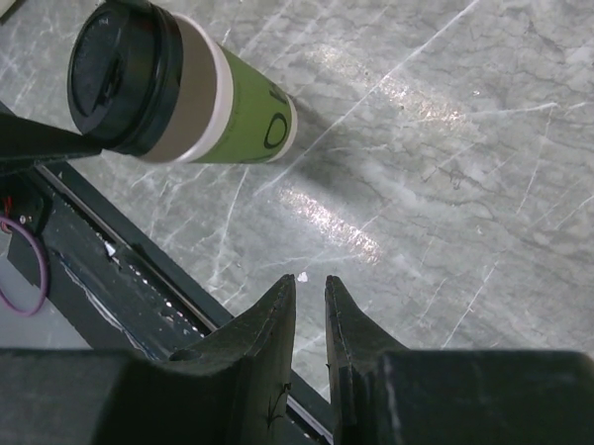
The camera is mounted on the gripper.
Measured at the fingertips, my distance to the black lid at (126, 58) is 0.15 meters.
